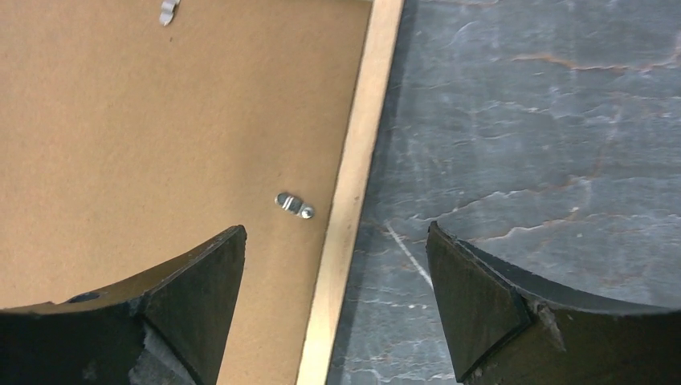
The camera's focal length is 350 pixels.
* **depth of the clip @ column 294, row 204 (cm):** 20.5
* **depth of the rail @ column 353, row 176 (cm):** 18.0
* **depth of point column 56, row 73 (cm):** 22.4
